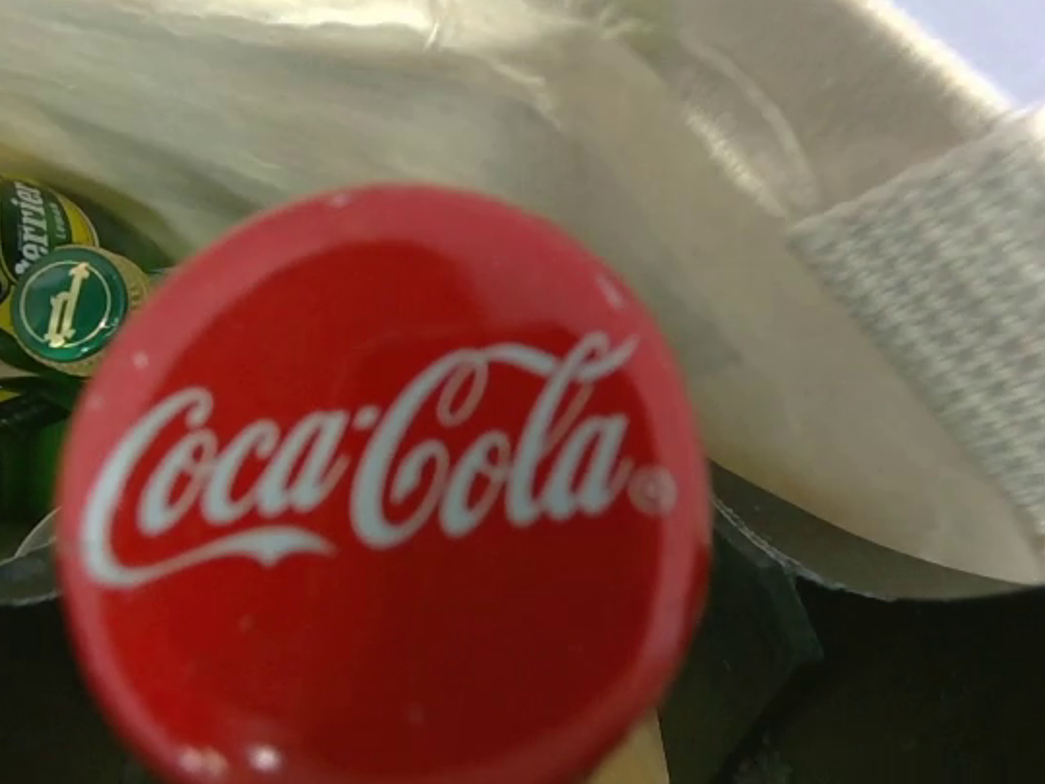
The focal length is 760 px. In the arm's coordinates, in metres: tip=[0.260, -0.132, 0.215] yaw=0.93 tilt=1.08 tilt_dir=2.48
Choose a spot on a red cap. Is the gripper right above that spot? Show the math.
Red cap: at (386, 482)
Where the gripper would land: (461, 425)
Offset right in the picture: about -0.009 m
Offset up in the picture: about -0.011 m
Picture right, in the arm's axes = (cos(yaw), sin(yaw)) = (cos(0.93), sin(0.93)) = (0.598, 0.802)
Picture up, in the arm's axes = (-sin(yaw), cos(yaw)) = (-0.802, 0.598)
Move = offset right * picture right + offset up * picture up = -0.009 * (0.598, 0.802) + (-0.011) * (-0.802, 0.598) = (0.003, -0.014) m
Goal = tip + move = (0.260, -0.132) + (0.003, -0.014) = (0.263, -0.146) m
Length of the move = sqrt(0.003^2 + (-0.014)^2) = 0.014 m
Lined up (within 0.02 m)? 0.014 < 0.02, so yes
